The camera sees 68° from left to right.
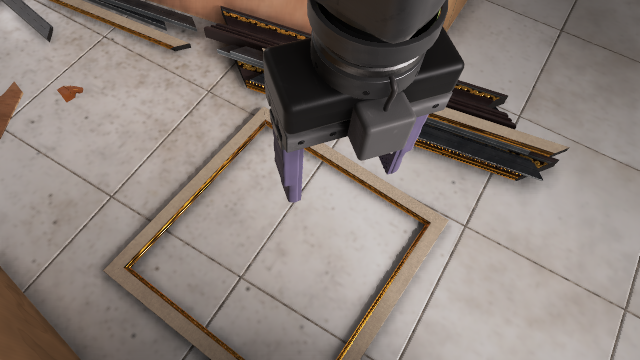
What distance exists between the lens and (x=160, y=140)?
37.85 inches

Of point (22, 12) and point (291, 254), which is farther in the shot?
point (22, 12)

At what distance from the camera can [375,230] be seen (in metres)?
0.880

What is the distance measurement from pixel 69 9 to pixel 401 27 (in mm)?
1176

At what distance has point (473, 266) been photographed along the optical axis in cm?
85.1

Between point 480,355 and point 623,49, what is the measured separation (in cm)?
82.1

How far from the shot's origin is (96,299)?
0.805 m

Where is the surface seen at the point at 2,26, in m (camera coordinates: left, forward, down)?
(0.737, 1.099, -0.356)

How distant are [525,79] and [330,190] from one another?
1.728 feet

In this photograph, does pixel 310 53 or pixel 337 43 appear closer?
pixel 337 43

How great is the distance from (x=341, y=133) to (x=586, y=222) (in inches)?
30.93

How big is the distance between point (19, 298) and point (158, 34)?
625 mm

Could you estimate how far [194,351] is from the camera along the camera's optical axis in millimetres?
770

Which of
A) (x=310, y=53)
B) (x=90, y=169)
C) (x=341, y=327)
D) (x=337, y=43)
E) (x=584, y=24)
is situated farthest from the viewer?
(x=584, y=24)

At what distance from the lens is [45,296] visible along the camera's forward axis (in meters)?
0.805

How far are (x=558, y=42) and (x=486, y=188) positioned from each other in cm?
46.0

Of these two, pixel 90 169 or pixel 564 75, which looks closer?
pixel 90 169

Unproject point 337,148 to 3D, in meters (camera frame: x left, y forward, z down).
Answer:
(-0.036, 0.964, -0.064)

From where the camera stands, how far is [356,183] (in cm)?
92.6

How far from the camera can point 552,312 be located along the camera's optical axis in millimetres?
816

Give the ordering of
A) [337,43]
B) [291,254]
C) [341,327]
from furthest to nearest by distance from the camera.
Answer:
[291,254], [341,327], [337,43]

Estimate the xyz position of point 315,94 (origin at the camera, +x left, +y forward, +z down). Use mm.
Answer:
(2, 259, -47)

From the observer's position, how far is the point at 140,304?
0.803 meters
